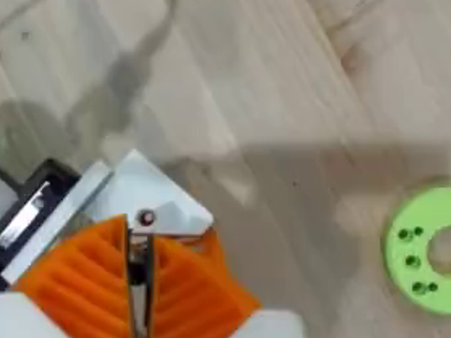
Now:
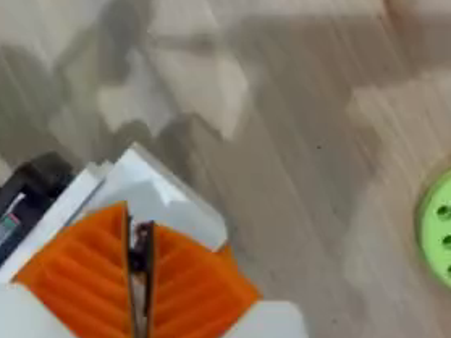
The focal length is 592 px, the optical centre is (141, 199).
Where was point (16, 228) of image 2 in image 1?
[41, 211]
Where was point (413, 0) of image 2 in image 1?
[364, 59]
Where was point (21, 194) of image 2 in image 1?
[46, 182]
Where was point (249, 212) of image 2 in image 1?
[235, 242]
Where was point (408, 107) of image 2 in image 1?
[367, 147]
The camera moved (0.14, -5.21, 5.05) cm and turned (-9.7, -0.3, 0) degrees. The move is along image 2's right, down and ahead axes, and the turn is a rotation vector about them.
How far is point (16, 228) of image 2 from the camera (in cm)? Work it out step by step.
Match in image 1: (41, 211)
Lens distortion: small
With the camera's turn undone = (41, 211) rotated by (9.7, 0.3, 0) degrees = (43, 110)
Parallax in y = 110 - 228 = -118 px
Pixels from centre = 110 - 199 = -89 px
Depth = (focal length × move down - pixels from centre × move ahead) / parallax = (592 × (-5.21) - (-89) × 5.05) / (-118) = (-3084.32 - (-449.45)) / (-118) = -2634.87 / (-118) = 22.3 cm
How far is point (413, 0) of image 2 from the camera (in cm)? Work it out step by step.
Match in image 1: (364, 59)
Lens distortion: small
With the camera's turn undone = (364, 59) rotated by (9.7, 0.3, 0) degrees = (380, -53)
Parallax in y = -53 - 0 = -53 px
Pixels from centre = -53 - 199 = -252 px
Depth = (focal length × move down - pixels from centre × move ahead) / parallax = (592 × (-5.21) - (-252) × 5.05) / (-53) = (-3084.32 - (-1272.6)) / (-53) = -1811.72 / (-53) = 34.2 cm
